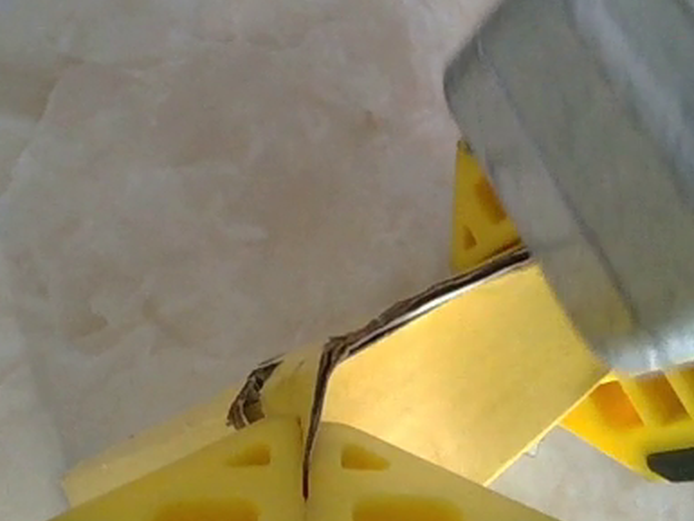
[INFO] viewer distance to the point at column 63, row 15: 0.252 meters
[INFO] viewer distance to the point at column 393, row 294: 0.292 meters
[INFO] further back: the point at column 383, row 467 or the point at column 119, row 334: the point at column 119, row 334
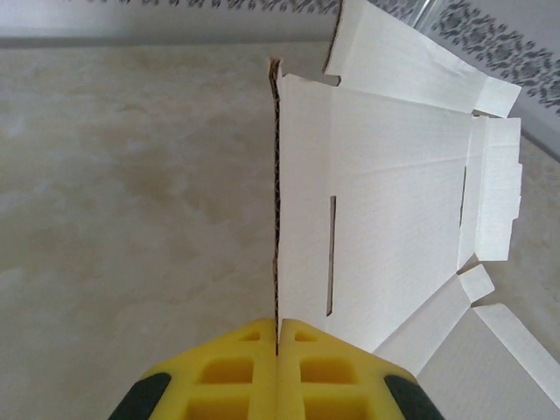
[INFO] viewer distance to the point at column 110, row 154: 0.287 meters
[INFO] viewer distance to the point at column 521, row 66: 0.624 meters
[INFO] further back: the point at column 263, row 329 or the point at column 479, row 66: the point at column 479, row 66
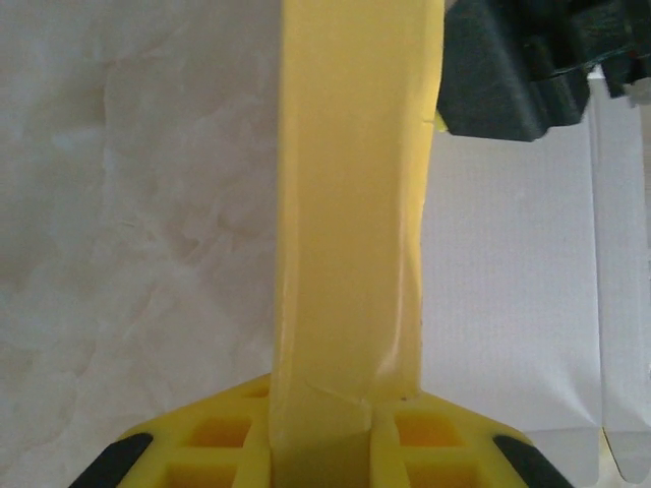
[INFO] viewer distance to the point at column 302, row 225: 0.062 meters
[INFO] viewer distance to the point at column 472, row 295: 0.215 meters
[INFO] further back: the point at column 536, row 428 or the point at column 353, row 253: the point at column 536, row 428
